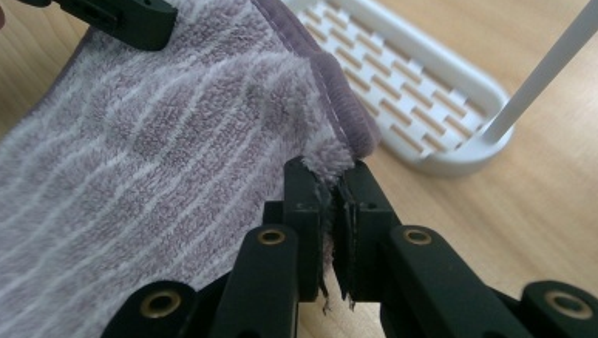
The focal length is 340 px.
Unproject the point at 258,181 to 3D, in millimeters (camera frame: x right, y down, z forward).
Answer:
(-14, 4, 119)

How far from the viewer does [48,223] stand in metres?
0.16

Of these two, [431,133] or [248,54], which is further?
[431,133]

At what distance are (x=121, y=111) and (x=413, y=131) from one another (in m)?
0.14

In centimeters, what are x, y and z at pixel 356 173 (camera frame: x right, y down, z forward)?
(1.6, 0.1, 9.3)

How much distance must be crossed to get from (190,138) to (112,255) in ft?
0.21

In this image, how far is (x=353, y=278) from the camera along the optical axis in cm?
7.9

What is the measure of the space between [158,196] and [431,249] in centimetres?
11.5

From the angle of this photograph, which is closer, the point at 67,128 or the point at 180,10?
the point at 180,10

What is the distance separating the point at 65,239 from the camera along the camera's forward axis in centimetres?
15.1

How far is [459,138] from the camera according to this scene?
18.1cm

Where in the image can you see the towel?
(136,170)

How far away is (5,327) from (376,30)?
24.3 centimetres

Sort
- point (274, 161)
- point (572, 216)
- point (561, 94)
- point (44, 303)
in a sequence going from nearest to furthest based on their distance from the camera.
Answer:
point (274, 161), point (44, 303), point (572, 216), point (561, 94)

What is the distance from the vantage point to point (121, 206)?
14.9 centimetres

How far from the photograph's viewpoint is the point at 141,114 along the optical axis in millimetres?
138

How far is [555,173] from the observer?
6.73 inches

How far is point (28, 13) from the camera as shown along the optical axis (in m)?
0.26
